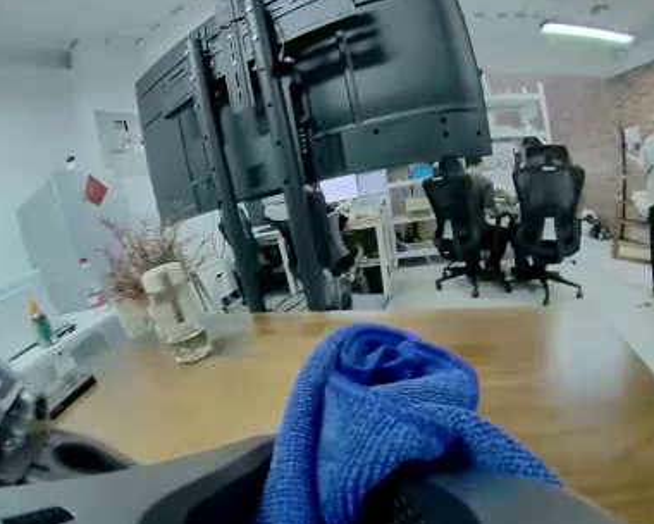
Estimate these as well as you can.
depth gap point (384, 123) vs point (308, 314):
3.8 in
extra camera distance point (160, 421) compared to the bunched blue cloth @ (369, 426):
6.6 in
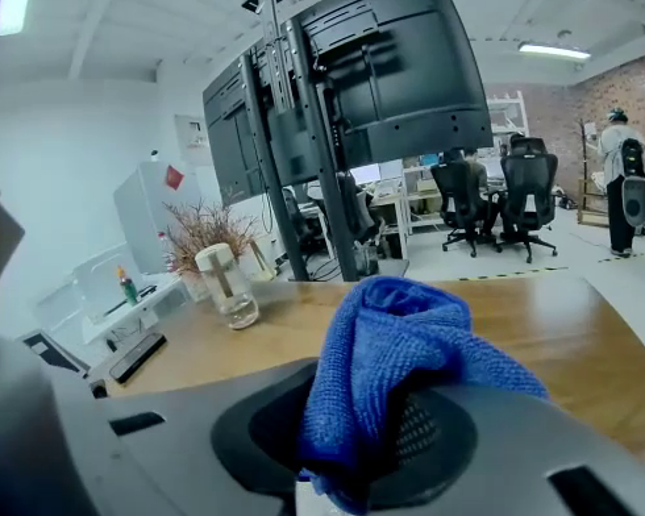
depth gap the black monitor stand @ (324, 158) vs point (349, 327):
16.1 in
